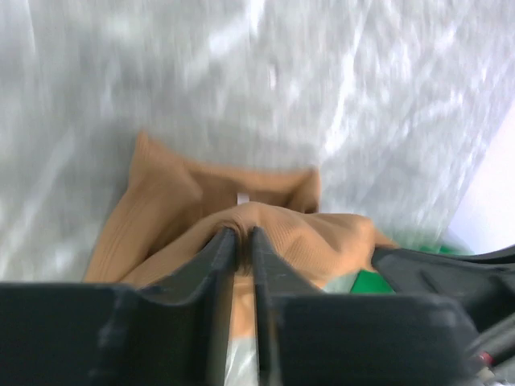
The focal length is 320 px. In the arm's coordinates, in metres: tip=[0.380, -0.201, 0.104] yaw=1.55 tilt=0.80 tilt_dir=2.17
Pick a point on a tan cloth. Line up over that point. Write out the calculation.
Tan cloth: pixel (178, 201)
Going straight down, the gripper lands at: (171, 182)
Offset right in the picture ≈ 0.002 m
Offset up in the picture ≈ -0.014 m
Picture right, in the arm's axes = (cos(yaw), sin(yaw)) = (cos(1.55), sin(1.55)) = (0.021, 1.000)
Picture up, in the arm's axes = (-sin(yaw), cos(yaw)) = (-1.000, 0.021)
Move = offset right × picture right + offset up × picture up = 0.002 × (0.021, 1.000) + (-0.014) × (-1.000, 0.021) = (0.014, 0.002) m
New position = tip + move = (0.380, -0.201) + (0.014, 0.002) = (0.394, -0.199) m
Distance to move = √(0.014² + 0.002²) = 0.014 m
Lined up before moving (within 0.02 m)? 0.014 < 0.02, so yes
